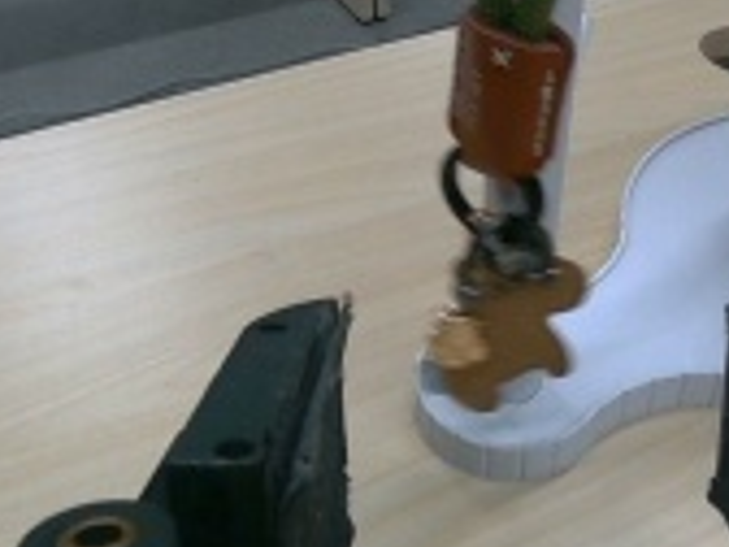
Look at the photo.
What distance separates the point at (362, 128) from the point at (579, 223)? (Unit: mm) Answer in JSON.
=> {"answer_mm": 106}
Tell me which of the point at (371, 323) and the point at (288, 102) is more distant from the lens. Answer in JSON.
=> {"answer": "point at (288, 102)"}
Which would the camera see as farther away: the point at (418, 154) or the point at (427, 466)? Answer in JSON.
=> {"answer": "point at (418, 154)"}
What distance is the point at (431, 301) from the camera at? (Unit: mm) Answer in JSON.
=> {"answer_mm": 321}
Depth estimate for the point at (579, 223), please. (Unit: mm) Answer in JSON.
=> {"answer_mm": 340}
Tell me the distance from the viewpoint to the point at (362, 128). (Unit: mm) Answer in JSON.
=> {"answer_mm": 396}
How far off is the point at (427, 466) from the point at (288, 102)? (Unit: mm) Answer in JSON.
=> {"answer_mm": 197}
